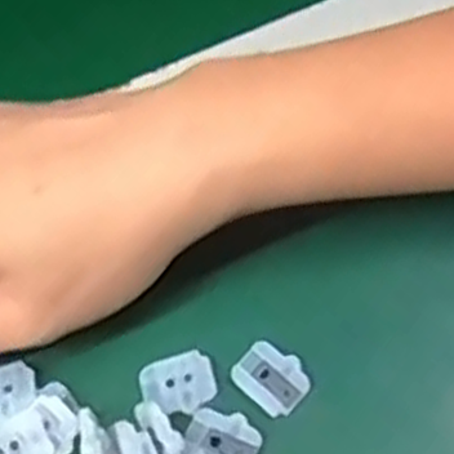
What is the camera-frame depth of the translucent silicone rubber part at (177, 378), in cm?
28.7
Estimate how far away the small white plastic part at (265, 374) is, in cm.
28.6
